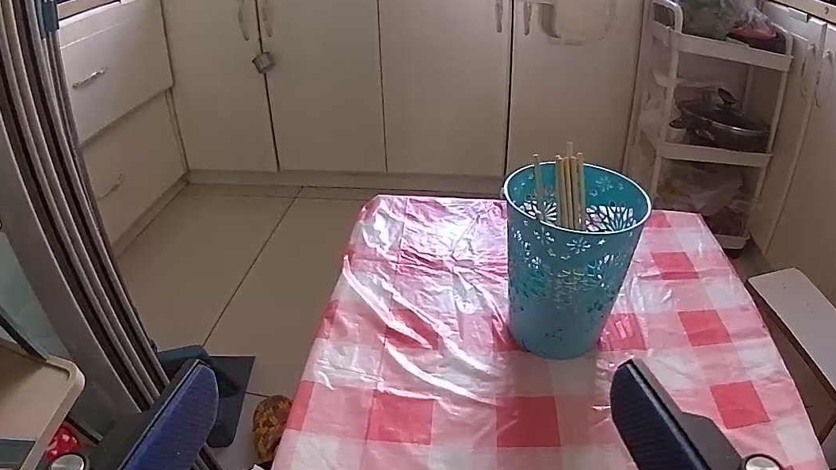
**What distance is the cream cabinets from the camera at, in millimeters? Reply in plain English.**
The cream cabinets lie at roughly 1318 mm from the camera.

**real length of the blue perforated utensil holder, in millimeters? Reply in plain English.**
From one end to the other, the blue perforated utensil holder is roughly 189 mm.

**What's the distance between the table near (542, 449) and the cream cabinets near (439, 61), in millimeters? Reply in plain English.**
The direct distance between the table and the cream cabinets works out to 1154 mm.

